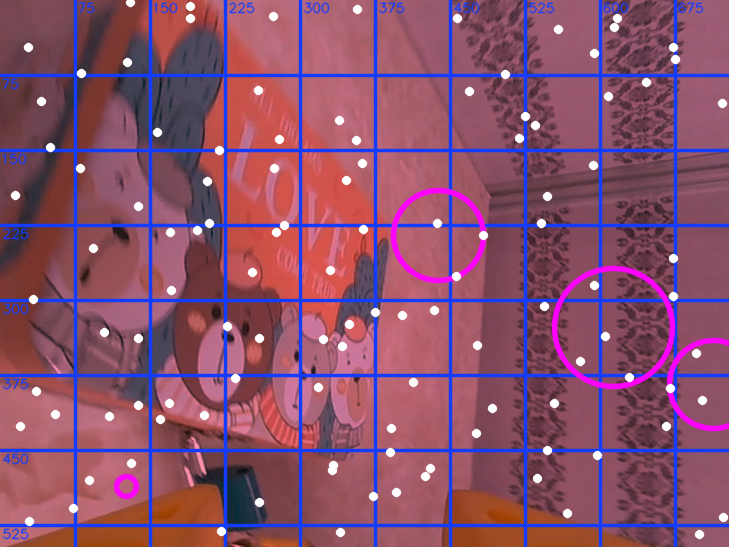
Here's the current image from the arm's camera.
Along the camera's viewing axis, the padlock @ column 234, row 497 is 0.208 meters out.
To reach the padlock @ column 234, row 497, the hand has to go left.
